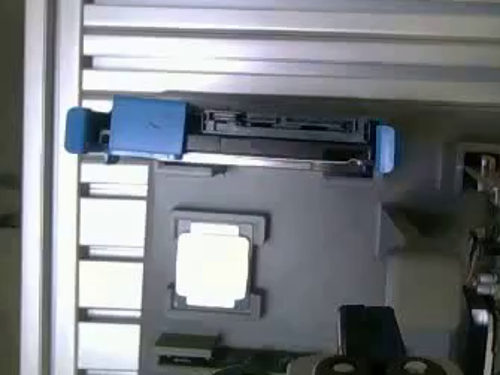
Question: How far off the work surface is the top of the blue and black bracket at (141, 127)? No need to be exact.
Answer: Its top is 17 centimeters up.

